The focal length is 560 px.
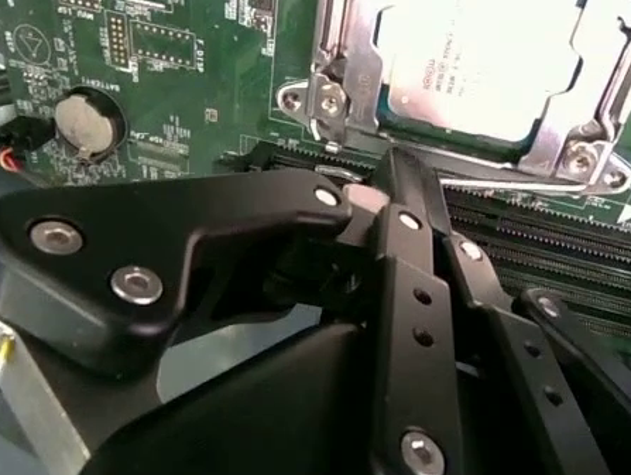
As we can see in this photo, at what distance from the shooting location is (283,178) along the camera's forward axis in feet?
0.382

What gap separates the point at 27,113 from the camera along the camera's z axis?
19.6 cm

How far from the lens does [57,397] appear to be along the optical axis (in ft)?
0.227

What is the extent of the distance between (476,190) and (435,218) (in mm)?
40

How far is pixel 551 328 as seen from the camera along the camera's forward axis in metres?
0.110

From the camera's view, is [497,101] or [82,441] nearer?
[82,441]

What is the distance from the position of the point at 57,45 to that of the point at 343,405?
0.154m

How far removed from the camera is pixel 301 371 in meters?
0.080

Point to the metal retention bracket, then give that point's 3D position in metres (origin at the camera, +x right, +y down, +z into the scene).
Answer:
[338,69], at (0.006, -0.046, 0.151)

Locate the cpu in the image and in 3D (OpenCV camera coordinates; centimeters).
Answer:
(484, 41), at (4.1, -4.8, 13.2)

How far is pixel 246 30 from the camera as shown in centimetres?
15.6

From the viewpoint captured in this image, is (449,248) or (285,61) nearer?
(449,248)

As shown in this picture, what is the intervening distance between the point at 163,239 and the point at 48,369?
0.077ft

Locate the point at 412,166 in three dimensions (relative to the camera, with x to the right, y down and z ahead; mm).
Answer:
(27, -19, 150)

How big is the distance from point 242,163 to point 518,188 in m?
0.081

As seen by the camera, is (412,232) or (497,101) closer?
(412,232)

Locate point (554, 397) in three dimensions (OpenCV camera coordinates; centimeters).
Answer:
(3.8, 2.5, 8.6)

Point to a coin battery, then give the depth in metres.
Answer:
[86, 122], 0.183 metres

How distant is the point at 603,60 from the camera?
128mm

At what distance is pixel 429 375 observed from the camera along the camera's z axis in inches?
3.04
